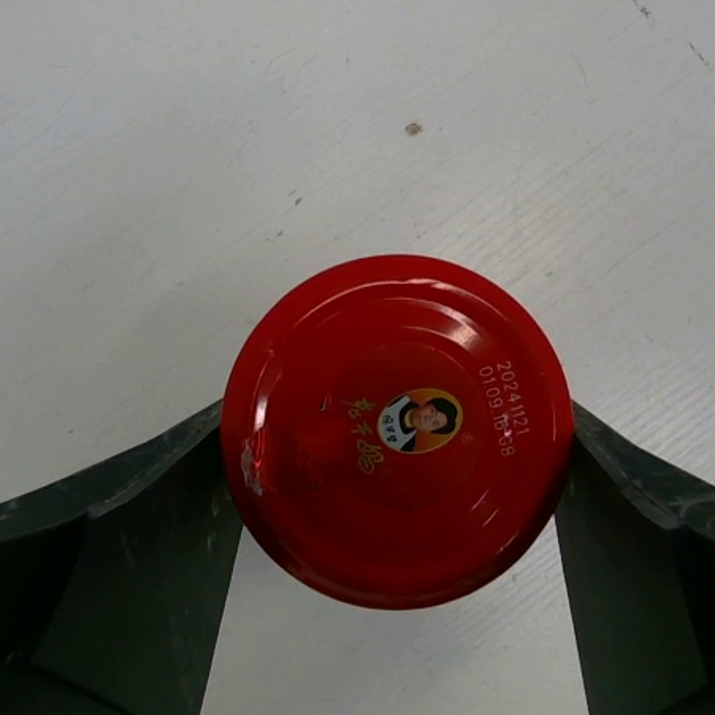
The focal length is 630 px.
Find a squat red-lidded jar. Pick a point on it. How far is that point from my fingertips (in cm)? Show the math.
Where the fingertips would meet: at (400, 410), depth ≈ 14.9 cm
Squat red-lidded jar: at (397, 430), depth ≈ 11.4 cm
Ahead = object depth - fingertip depth = 11.4 - 14.9 = -3.5 cm
Right of the fingertips ≈ 0.1 cm
Down from the fingertips ≈ 0.0 cm
Total distance = √(ahead² + right² + down²) = √((-3.5)² + 0.1² + 0.0²) = 3.5 cm
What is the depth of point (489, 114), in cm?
25.7
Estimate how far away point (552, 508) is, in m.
0.118
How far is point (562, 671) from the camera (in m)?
0.245
